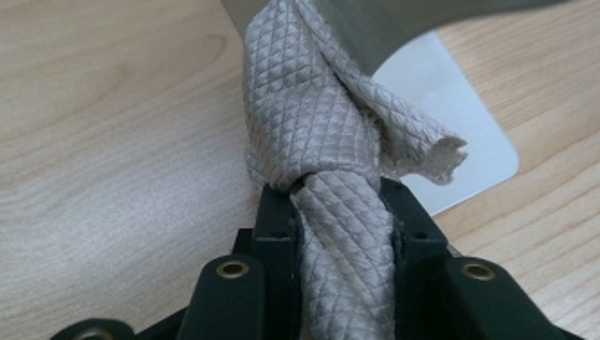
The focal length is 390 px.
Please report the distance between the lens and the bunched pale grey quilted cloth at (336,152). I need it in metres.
Roughly 0.09 m.
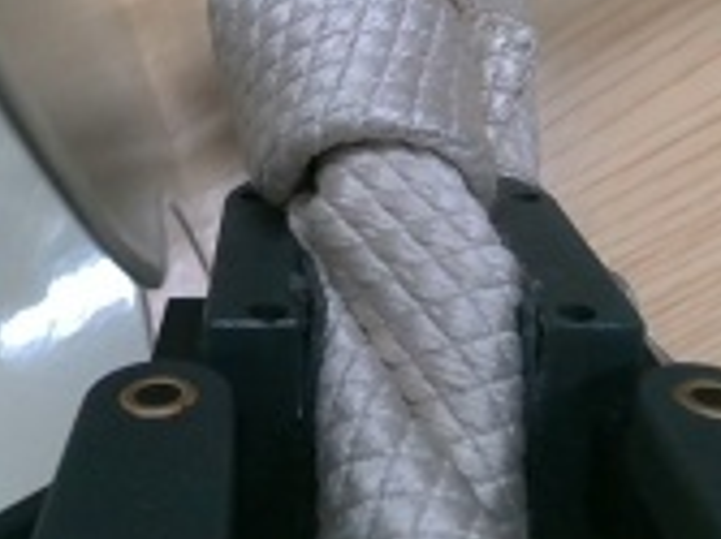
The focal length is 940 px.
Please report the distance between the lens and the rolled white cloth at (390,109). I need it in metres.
Roughly 0.09 m.
